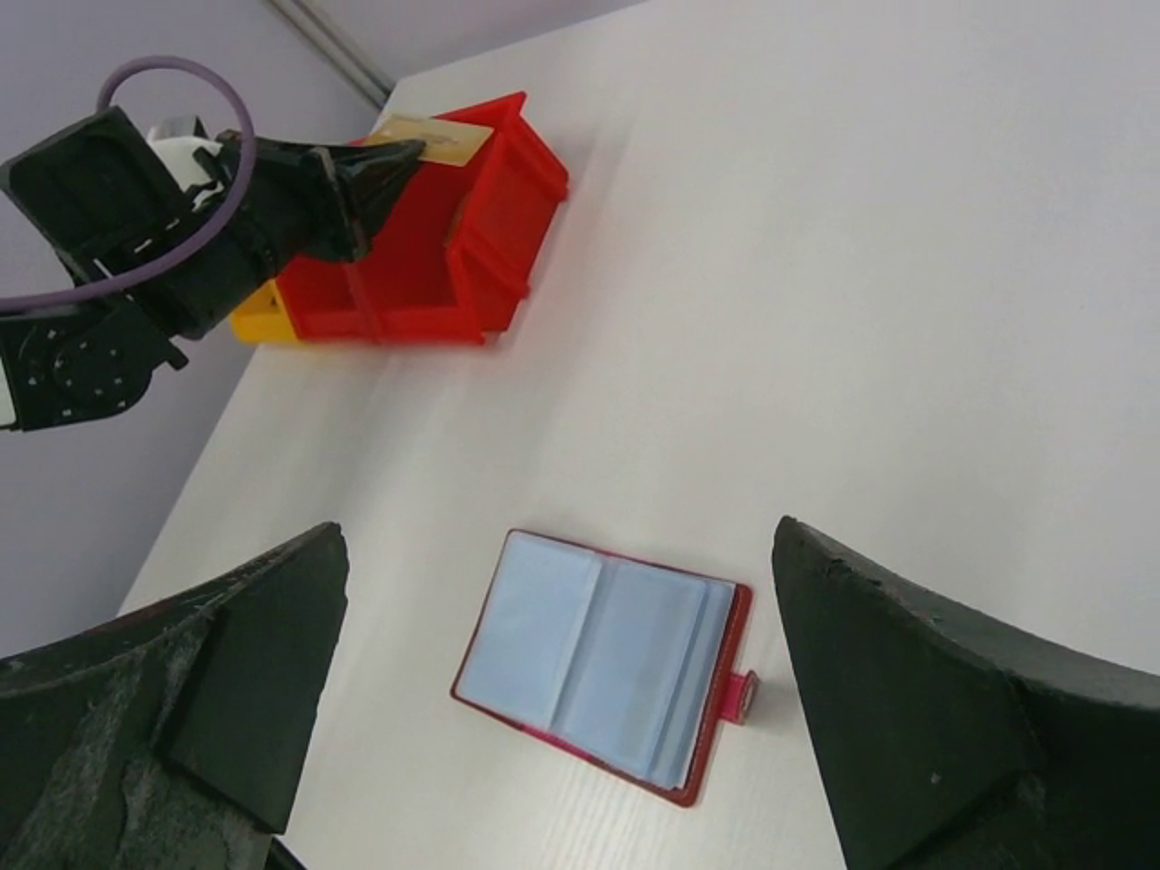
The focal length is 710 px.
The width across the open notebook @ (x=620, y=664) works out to 3.9 inches.
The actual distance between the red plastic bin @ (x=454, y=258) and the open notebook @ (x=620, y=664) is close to 11.1 inches.
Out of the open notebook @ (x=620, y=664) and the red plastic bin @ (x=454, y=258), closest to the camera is the open notebook.
